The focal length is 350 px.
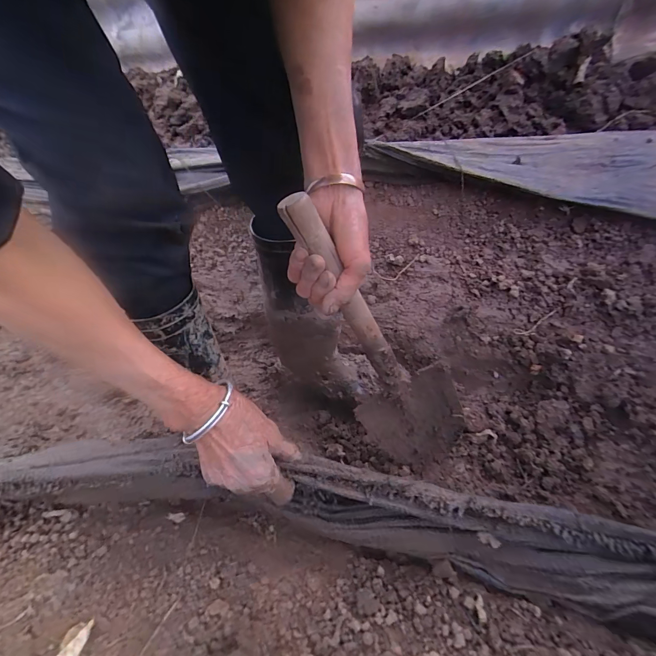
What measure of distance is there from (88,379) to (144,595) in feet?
1.853

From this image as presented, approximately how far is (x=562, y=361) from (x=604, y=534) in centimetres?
30.5

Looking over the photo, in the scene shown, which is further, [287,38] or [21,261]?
[287,38]

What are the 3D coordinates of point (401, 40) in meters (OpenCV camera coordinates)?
(0.196, -0.762, 0.932)

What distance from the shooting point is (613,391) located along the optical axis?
0.556 m

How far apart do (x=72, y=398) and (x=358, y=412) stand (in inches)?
25.20

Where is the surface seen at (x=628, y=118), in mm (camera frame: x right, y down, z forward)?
(663, -463, 777)

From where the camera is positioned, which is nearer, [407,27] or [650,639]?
[650,639]

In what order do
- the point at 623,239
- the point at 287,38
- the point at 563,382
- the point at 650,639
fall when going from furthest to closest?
the point at 623,239, the point at 563,382, the point at 650,639, the point at 287,38

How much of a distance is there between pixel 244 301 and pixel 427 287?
0.389 meters

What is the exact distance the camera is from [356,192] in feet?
1.059

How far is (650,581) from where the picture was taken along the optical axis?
350 mm

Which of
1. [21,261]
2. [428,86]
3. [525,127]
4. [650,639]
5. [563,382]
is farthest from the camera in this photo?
[428,86]

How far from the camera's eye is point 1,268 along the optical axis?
0.700 ft

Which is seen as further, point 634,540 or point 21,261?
point 634,540

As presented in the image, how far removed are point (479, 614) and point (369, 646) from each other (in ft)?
0.393

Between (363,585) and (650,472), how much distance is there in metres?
0.457

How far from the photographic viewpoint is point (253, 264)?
2.606 feet

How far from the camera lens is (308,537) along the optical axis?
1.440ft

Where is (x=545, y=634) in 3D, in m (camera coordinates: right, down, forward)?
(0.215, 0.303, 0.348)

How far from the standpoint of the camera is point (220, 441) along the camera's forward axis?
0.311 meters

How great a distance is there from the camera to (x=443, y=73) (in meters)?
0.896

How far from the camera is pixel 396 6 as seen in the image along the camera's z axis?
0.924m
